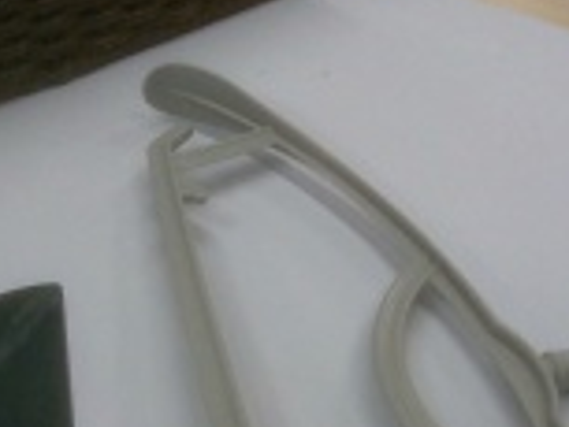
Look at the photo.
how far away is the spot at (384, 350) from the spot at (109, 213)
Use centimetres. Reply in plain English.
Looks like 13.7 centimeters.
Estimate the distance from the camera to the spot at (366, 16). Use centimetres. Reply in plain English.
It's about 49.0 centimeters away.
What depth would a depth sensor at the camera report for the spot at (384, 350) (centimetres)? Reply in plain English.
It's about 25.4 centimeters away.
